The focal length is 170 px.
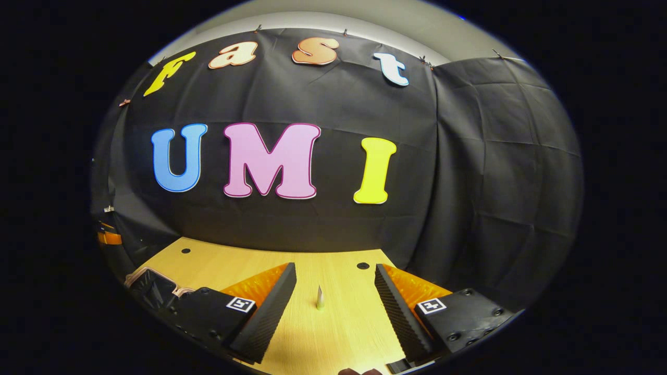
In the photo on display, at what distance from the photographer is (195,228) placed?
0.579m

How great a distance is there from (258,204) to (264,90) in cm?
51.8

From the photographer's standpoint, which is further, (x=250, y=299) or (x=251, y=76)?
(x=251, y=76)

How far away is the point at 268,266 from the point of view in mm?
597

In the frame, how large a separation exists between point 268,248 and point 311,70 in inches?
36.15

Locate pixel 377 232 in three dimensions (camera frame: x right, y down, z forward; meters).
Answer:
(0.206, 0.218, 0.758)

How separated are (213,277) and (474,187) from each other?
1218 mm

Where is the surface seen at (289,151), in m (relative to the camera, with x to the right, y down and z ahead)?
(-0.160, -0.168, 0.570)

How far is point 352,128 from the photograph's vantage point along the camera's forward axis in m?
0.607

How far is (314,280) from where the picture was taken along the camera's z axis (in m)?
0.546

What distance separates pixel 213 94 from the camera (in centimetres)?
42.5

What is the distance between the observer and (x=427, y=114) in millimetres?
689

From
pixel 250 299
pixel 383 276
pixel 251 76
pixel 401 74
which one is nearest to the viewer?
pixel 250 299

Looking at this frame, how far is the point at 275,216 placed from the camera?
63.4 centimetres

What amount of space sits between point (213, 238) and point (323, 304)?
60.6 centimetres

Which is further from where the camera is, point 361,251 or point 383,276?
point 361,251

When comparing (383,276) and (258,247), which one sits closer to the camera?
(383,276)

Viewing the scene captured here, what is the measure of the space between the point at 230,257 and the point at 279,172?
1.640 ft

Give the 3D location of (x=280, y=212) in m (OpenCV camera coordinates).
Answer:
(-0.215, 0.089, 0.631)

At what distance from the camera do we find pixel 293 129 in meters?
0.554

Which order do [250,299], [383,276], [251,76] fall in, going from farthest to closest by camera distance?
[251,76] > [383,276] > [250,299]

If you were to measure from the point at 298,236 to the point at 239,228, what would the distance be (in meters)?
0.263

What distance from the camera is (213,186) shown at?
533mm
